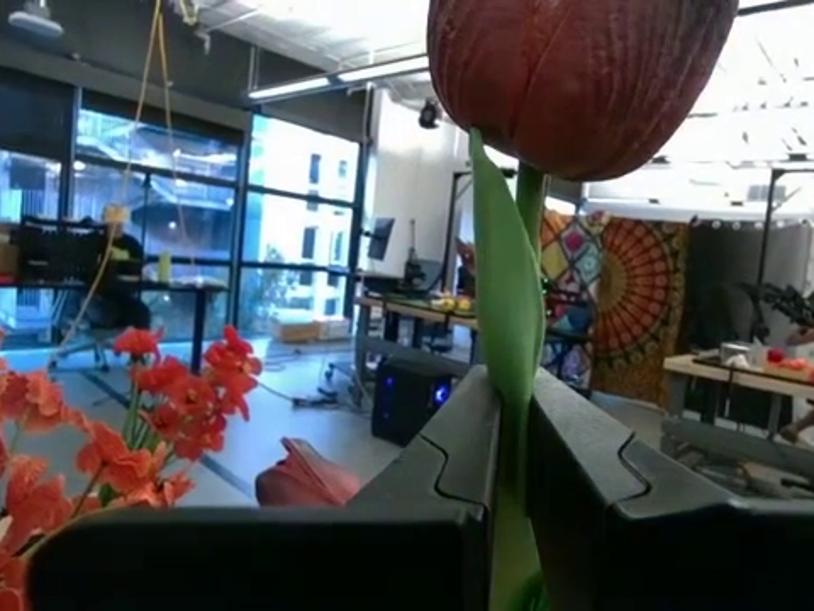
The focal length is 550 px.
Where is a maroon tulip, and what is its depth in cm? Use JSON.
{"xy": [572, 75], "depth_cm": 9.4}
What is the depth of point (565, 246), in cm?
520.7
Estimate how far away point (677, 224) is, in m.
4.587
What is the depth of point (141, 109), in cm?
445.3
